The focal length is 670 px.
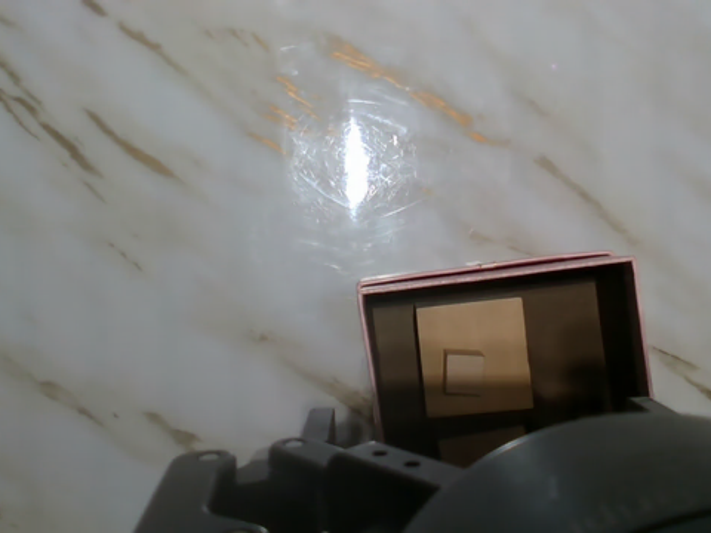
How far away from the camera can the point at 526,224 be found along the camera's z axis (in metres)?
0.424

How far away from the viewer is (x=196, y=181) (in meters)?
0.429

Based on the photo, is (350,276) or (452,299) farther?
(350,276)

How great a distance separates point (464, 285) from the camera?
0.367m

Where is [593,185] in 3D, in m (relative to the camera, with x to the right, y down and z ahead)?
(0.151, -0.051, 0.423)

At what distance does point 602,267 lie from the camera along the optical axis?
36.2cm

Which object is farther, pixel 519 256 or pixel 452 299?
pixel 519 256

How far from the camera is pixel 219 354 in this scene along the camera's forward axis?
429 millimetres

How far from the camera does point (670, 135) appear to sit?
422mm

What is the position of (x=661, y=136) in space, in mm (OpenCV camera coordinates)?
(193, -82, 422)

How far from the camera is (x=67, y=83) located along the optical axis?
0.430 meters

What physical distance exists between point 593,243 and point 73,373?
341mm

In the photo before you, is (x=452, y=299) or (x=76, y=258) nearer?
(x=452, y=299)

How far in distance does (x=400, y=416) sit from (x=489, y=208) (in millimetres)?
145

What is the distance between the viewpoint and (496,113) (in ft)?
1.391

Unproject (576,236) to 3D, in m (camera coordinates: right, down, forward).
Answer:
(0.141, -0.019, 0.424)

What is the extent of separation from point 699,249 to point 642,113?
0.094 meters

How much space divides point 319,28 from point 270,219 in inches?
4.91

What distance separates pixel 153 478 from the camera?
0.431m

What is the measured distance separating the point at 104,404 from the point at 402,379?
0.197m

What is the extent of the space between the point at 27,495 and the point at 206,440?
0.120 m
